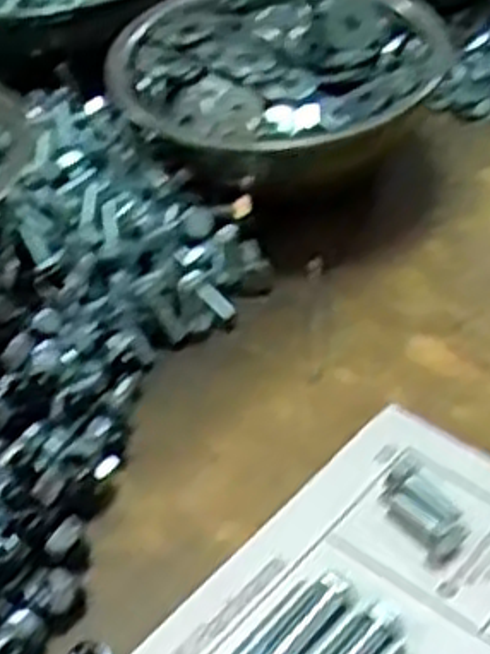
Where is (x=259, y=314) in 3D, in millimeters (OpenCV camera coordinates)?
(7, -5, 528)

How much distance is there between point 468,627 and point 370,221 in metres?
0.262

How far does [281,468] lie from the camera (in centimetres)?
45.5

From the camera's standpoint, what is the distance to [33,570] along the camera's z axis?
1.365ft

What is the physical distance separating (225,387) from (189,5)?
0.859 feet

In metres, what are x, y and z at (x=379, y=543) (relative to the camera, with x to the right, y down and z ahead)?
(0.054, 0.087, 0.419)

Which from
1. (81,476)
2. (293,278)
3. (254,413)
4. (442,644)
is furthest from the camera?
(293,278)

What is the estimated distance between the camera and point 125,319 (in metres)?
0.502

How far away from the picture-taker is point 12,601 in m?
0.399

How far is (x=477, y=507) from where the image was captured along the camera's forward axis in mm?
434

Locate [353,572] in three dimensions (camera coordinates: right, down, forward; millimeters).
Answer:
(43, 96, 407)

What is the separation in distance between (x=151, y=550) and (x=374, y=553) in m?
0.091

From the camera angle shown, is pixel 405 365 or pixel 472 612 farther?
pixel 405 365

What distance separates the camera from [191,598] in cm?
40.6

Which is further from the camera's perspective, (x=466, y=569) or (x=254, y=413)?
(x=254, y=413)

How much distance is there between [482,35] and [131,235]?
31.1 cm

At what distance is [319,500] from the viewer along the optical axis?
0.434 metres

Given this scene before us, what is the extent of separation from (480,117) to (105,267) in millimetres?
278

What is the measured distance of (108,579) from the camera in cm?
41.7

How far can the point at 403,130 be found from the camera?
25.27 inches

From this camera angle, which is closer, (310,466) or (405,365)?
(310,466)

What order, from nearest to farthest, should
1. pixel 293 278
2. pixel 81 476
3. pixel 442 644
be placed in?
pixel 442 644, pixel 81 476, pixel 293 278
